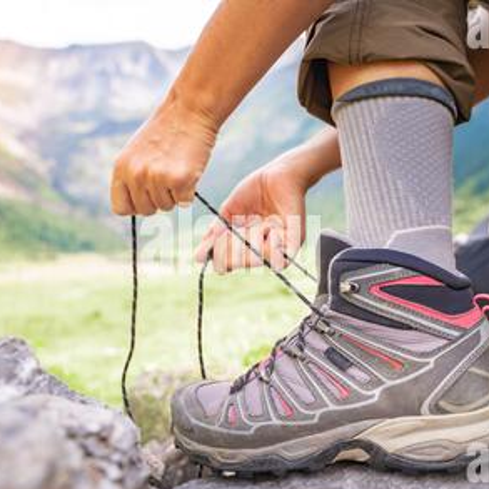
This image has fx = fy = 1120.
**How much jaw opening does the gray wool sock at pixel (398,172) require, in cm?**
8.9cm

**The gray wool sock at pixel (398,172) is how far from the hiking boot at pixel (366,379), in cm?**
17.1cm

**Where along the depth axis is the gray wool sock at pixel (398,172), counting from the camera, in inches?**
36.0in

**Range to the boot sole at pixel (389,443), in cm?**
87.8cm

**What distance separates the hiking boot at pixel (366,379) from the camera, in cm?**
89.2cm

